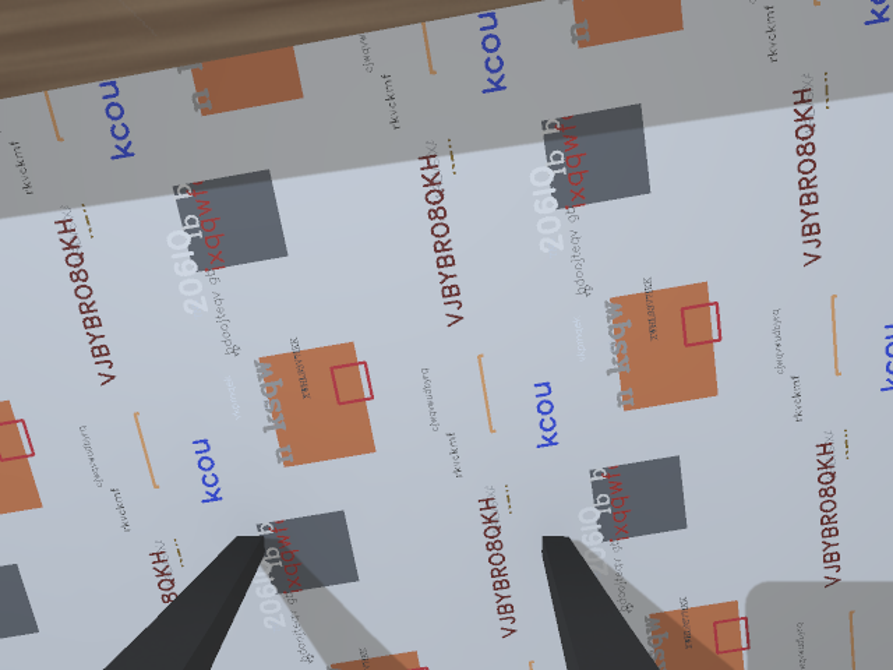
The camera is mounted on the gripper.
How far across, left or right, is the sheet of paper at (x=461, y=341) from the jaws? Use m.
0.011 m to the right to line up with the sheet of paper at (x=461, y=341).
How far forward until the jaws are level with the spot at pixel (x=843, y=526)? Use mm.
The spot at pixel (x=843, y=526): 5 mm.
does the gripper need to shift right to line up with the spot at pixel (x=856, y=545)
Yes.
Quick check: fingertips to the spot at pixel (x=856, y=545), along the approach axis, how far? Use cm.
0.5 cm forward.
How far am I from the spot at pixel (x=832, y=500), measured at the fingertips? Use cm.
8.5 cm away.
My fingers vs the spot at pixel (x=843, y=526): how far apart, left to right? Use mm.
Maybe 87 mm to the right.
